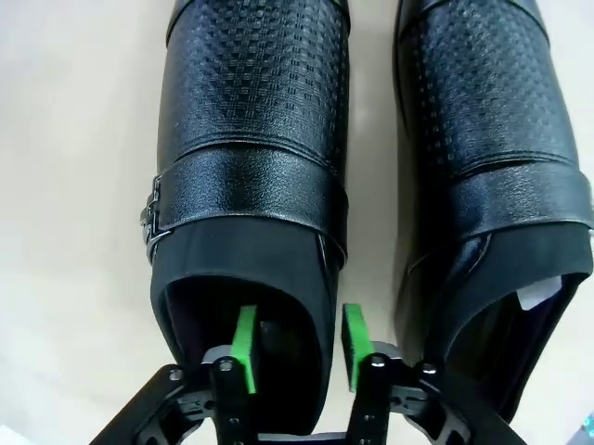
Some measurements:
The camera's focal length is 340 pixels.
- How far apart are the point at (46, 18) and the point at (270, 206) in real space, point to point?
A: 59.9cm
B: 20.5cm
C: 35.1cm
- B
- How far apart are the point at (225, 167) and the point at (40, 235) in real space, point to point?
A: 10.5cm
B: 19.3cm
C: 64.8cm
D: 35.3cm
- B
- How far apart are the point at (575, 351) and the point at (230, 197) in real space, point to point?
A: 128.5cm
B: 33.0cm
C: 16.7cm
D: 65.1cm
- B
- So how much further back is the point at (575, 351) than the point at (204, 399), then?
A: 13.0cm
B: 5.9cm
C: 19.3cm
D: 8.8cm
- A
